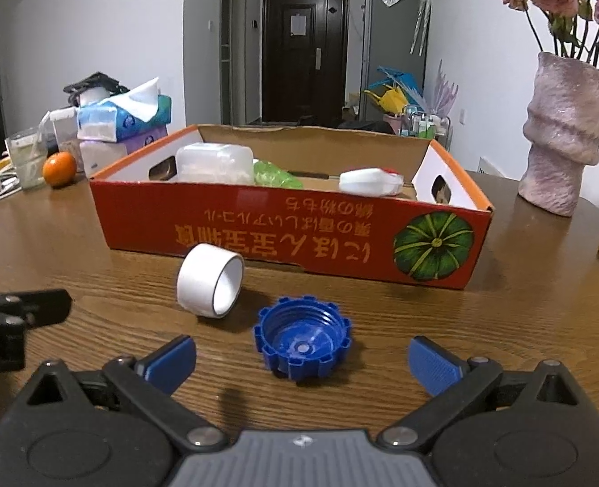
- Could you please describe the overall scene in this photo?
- A gripper reaches over a wooden table where a ridged plastic cap and a short white cylinder sit in front of an open cardboard box holding a few plastic items. Tissues, an orange fruit and a vase of flowers are also on the table. A dark door and some clutter can be seen in the background.
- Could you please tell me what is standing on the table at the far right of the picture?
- A vase with flowers
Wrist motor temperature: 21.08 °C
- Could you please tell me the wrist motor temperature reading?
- The wrist motor temperature is 21.08 °C.
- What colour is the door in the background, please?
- Dark brown or black
- I'm trying to figure out if the red cardboard box at column 294, row 230 or the blue ridged cap at column 302, row 345 is closer to the camera. Which? Tell me briefly.
- the blue ridged cap
- Estimate the real-world distance between the pink vase at column 565, row 134 and the green bottle at column 274, row 175. Tell me briefly.
- Just about 0.407 m.
